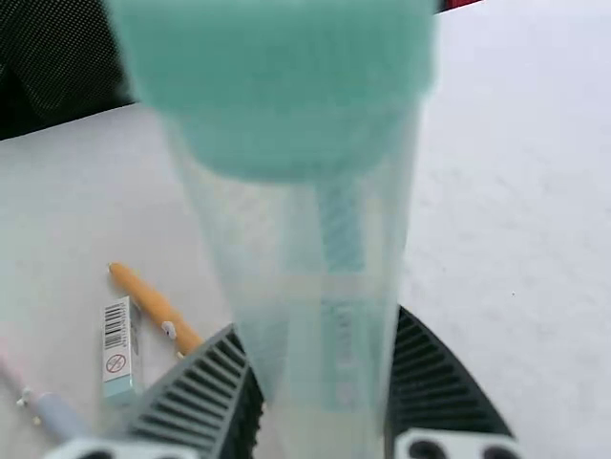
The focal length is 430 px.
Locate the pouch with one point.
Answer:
[305, 240]

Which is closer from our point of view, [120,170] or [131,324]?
[131,324]

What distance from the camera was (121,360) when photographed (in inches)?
9.24

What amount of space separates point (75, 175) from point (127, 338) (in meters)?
0.18

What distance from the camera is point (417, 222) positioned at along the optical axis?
0.31 meters

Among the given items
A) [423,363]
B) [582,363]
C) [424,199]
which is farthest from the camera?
[424,199]

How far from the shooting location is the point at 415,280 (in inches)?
10.69

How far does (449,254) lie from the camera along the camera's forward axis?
28.5cm

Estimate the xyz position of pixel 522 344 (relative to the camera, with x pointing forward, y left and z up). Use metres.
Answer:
(0.239, -0.119, -0.064)

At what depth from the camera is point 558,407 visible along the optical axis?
215mm

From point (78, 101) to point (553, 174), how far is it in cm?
55.7

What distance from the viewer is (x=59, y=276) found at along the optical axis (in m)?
0.29

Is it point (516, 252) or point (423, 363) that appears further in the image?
point (516, 252)

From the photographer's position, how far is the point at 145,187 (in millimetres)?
345

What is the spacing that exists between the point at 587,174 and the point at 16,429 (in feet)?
1.33

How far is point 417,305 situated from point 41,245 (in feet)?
0.87

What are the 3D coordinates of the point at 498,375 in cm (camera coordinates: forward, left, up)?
(22.8, -10.1, -7.7)

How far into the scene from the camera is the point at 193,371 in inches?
3.87
